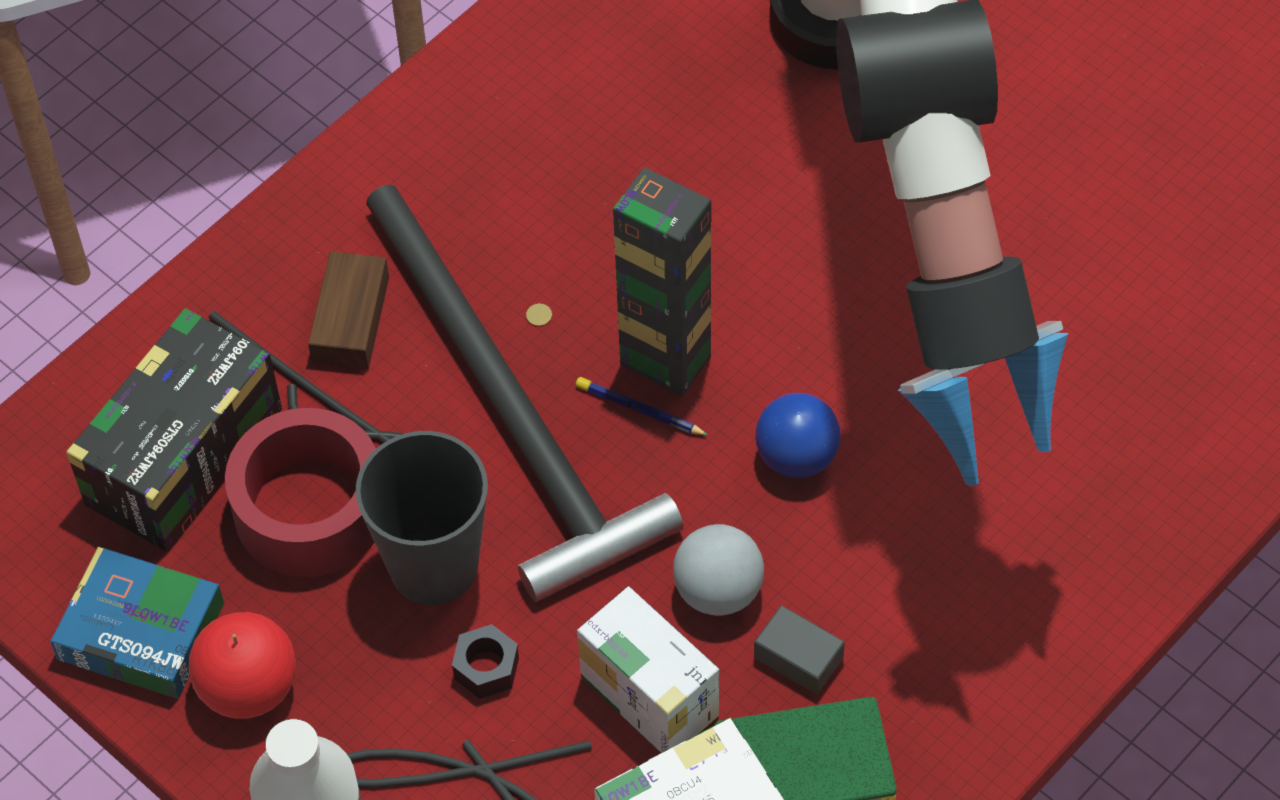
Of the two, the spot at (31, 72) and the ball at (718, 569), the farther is the spot at (31, 72).
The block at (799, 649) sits 200cm from the camera.
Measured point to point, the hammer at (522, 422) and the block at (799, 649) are 25cm apart.
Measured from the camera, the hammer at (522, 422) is 209cm away.
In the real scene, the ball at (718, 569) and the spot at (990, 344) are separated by 27cm, point to point.
